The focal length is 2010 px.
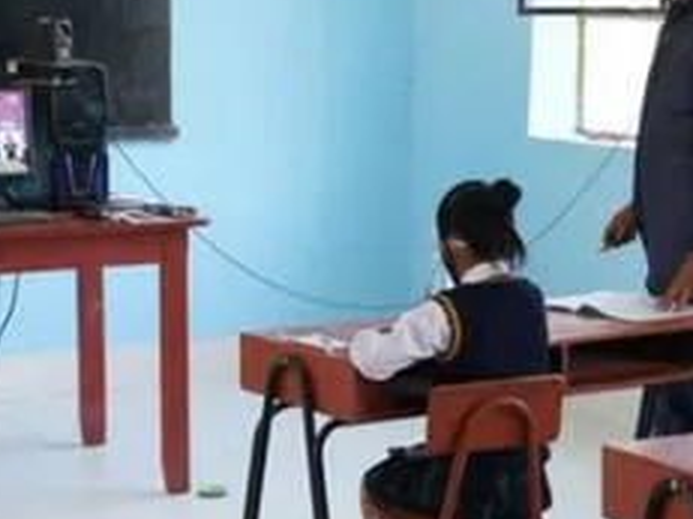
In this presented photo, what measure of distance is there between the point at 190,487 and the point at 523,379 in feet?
6.70

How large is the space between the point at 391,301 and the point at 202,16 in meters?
1.42

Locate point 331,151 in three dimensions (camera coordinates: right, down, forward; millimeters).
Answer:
(-59, -424, 7936)

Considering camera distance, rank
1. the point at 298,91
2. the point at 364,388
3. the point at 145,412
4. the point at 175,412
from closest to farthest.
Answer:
the point at 364,388 → the point at 175,412 → the point at 145,412 → the point at 298,91

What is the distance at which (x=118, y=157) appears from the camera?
745 centimetres

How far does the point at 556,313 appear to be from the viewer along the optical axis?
4520 millimetres

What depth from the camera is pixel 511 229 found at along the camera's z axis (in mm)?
3981

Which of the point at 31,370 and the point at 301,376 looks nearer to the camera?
the point at 301,376

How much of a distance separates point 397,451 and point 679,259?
1.23 meters

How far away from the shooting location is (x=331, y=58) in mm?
7892

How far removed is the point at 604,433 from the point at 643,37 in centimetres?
146

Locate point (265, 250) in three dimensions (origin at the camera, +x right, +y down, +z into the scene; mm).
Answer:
(-316, -34, 7859)

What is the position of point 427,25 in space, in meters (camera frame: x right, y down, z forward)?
(0.32, -0.92, 7.94)

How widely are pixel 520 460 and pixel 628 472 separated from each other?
780 millimetres

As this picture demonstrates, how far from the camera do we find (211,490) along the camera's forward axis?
18.4 feet

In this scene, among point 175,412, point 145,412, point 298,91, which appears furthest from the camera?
point 298,91

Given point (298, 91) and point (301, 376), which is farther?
point (298, 91)

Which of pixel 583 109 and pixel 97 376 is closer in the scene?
pixel 97 376

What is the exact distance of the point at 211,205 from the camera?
7689mm

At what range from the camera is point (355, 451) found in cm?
618

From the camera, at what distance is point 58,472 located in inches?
231

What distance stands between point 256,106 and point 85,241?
2.38 metres

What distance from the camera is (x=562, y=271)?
23.6 feet
